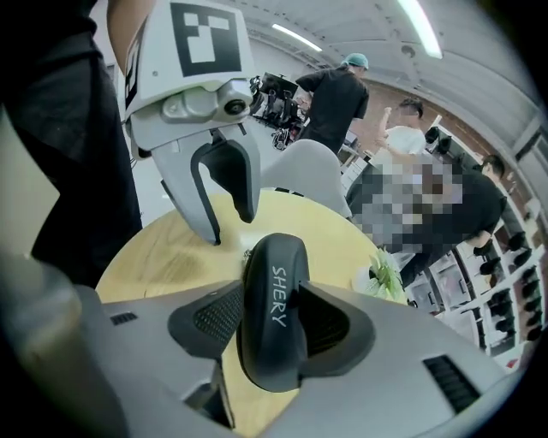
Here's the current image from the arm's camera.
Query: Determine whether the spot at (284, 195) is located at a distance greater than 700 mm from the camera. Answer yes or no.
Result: No
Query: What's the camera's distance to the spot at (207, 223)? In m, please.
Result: 0.107 m
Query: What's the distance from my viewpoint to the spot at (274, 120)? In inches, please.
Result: 121.0 in
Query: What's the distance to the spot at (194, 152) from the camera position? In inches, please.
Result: 3.5 in
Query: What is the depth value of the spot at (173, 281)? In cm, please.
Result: 11.4 cm
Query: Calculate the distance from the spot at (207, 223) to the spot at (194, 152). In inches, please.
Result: 2.4 in
